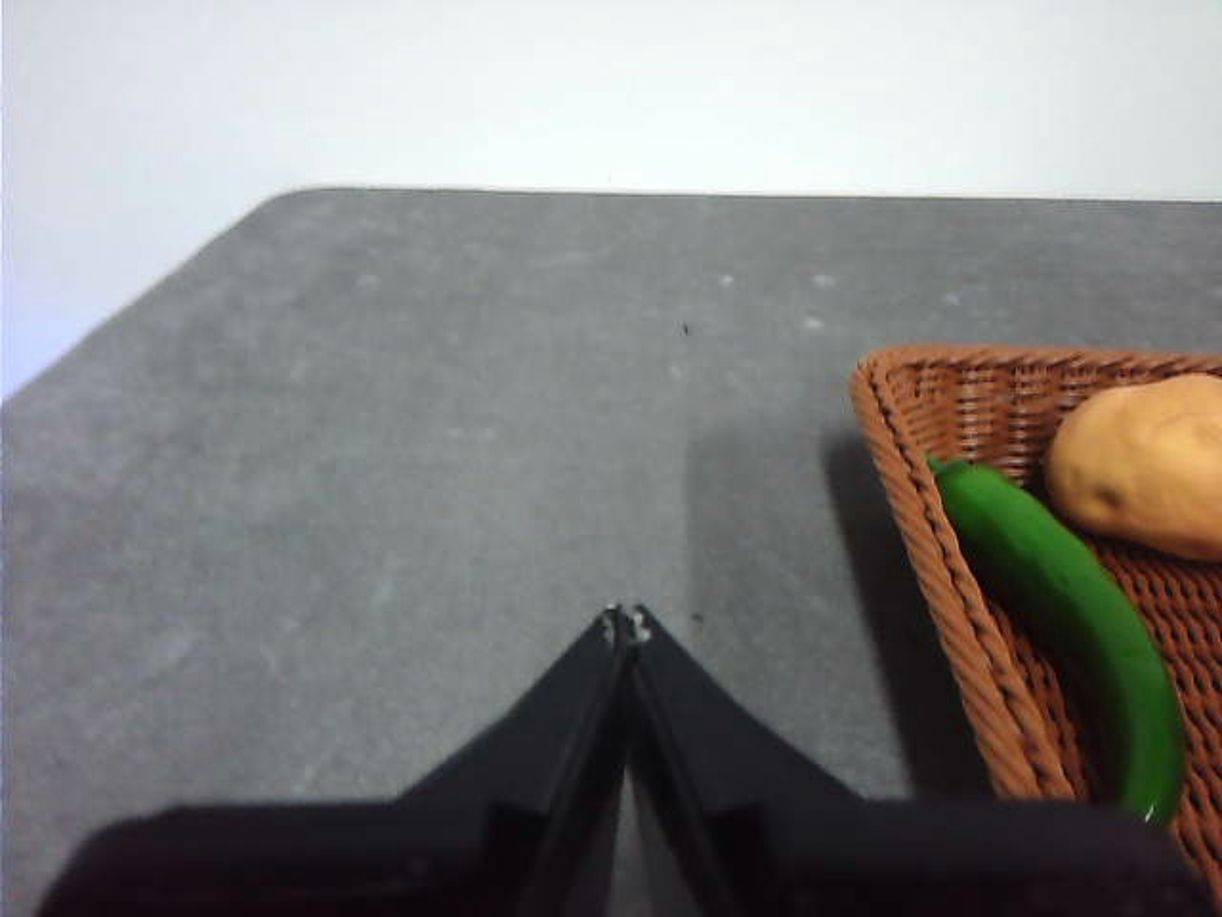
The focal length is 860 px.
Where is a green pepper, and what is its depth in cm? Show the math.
Position in the image: (1024, 554)
Opposite edges: (1040, 643), (1124, 593)
Size in pixels = √((1124 − 1040)² + (643 − 593)²) = 98 px
Real size ≈ 2.9 cm
Distance from the camera = focal length × real size ÷ size in pixels = 860 × 2.9 ÷ 98 = 25.4 cm
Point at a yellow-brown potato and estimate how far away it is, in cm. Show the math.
Position in the image: (1135, 457)
Opposite edges: (1133, 386), (1133, 539)
Size in pixels = 539 − 386 = 153 px
Real size ≈ 5.5 cm
Distance from the camera = focal length × real size ÷ size in pixels = 860 × 5.5 ÷ 153 = 30.9 cm
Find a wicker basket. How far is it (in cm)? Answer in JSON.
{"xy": [982, 402], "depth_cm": 35.5}
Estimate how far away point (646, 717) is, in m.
0.101
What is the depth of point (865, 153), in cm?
73.0
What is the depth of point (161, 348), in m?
0.485
